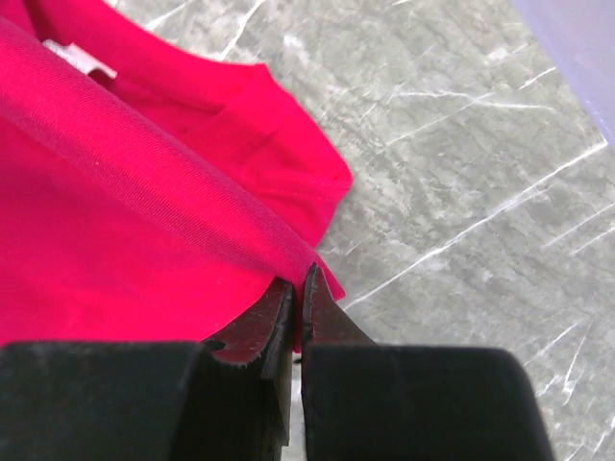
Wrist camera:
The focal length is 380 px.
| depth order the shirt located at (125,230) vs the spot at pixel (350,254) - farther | The spot at pixel (350,254) |
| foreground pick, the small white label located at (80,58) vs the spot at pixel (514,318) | The small white label located at (80,58) |
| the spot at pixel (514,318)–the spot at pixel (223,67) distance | 25.4 centimetres |
